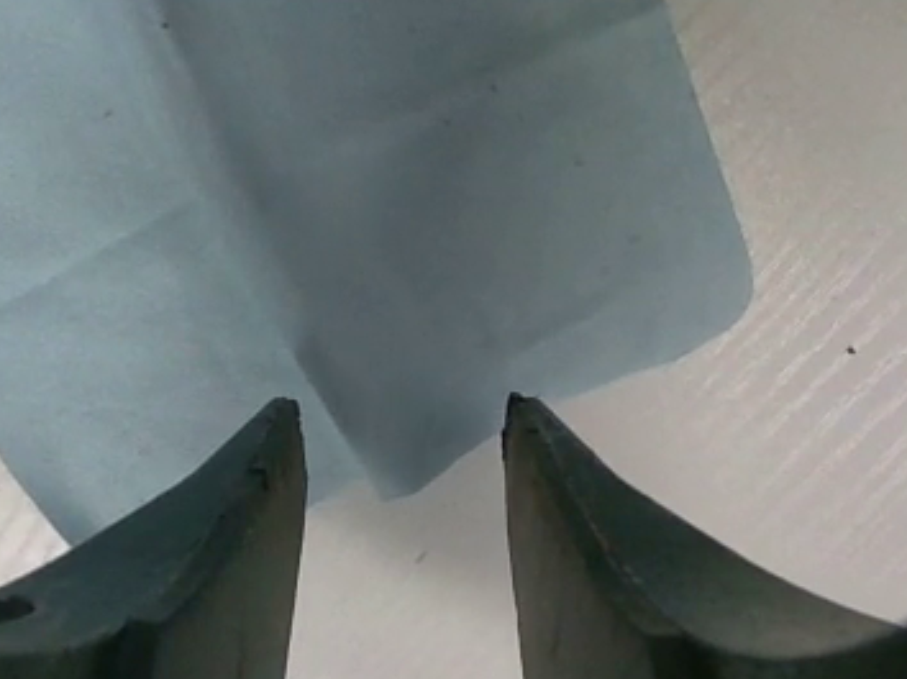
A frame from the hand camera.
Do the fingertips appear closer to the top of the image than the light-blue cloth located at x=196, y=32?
No.
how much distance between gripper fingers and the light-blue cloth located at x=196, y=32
64 millimeters.
